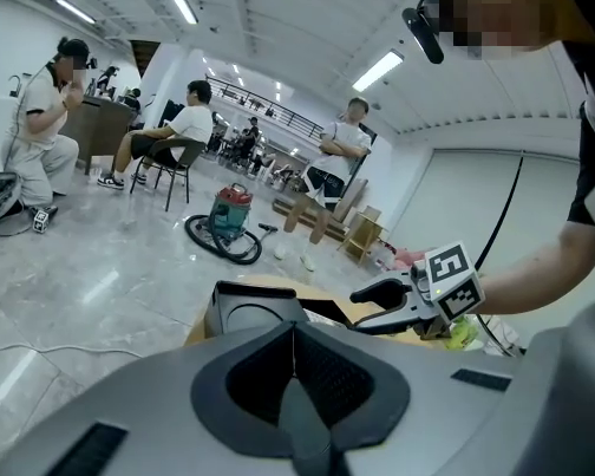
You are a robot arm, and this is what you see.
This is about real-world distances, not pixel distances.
point-to-point distance the spot at (366, 97)–the spot at (387, 162): 1.6 m
true distance the spot at (448, 143) to the spot at (338, 376): 3.8 m
the spot at (366, 97) depth (from camera): 2.8 m
the spot at (266, 269) distance from lens: 1.4 m
